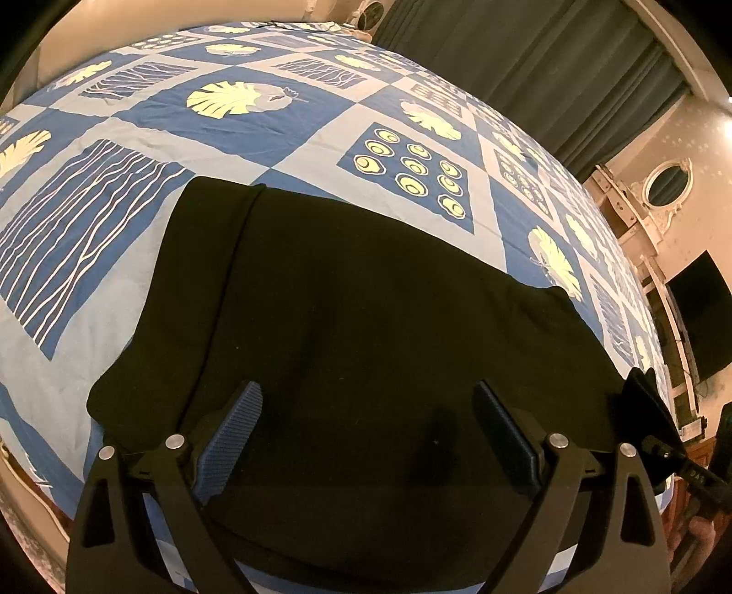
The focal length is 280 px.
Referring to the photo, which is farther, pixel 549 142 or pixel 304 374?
pixel 549 142

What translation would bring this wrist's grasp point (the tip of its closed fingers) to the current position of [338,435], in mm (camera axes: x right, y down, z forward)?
(-11, 17, -29)

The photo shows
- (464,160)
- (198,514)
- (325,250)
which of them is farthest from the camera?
(464,160)

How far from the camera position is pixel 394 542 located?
0.081m

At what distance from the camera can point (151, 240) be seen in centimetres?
12.2

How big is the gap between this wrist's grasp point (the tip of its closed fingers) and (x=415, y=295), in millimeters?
49

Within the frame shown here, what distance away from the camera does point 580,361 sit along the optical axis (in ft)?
0.656

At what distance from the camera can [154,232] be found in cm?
12.5

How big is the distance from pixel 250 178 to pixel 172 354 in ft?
0.456

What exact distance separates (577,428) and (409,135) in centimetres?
38.2

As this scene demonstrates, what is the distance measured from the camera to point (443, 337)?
140 mm

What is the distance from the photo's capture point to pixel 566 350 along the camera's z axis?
0.197m

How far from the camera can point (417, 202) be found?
23.9 cm

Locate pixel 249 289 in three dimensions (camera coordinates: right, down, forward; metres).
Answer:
(-0.049, -0.007, 0.110)

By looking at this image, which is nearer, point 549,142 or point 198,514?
point 198,514

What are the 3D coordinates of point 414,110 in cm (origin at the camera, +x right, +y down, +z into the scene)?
(8.7, -35.6, 41.7)

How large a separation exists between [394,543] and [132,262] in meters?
0.184

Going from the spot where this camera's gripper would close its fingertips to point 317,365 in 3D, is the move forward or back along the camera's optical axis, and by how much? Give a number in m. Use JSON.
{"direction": "back", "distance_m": 0.020}

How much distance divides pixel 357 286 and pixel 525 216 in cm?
35.5

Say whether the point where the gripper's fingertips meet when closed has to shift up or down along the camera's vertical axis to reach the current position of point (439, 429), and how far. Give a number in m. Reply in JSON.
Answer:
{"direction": "down", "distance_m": 0.022}

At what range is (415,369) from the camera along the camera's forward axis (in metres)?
0.126

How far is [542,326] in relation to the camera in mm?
194

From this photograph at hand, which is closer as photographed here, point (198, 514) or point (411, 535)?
point (198, 514)

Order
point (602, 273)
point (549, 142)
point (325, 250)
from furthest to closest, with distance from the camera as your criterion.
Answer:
point (549, 142), point (602, 273), point (325, 250)

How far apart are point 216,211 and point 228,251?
25 mm

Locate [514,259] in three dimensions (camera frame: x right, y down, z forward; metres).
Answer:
(0.156, -0.048, 0.263)

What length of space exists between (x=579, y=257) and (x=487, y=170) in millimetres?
245
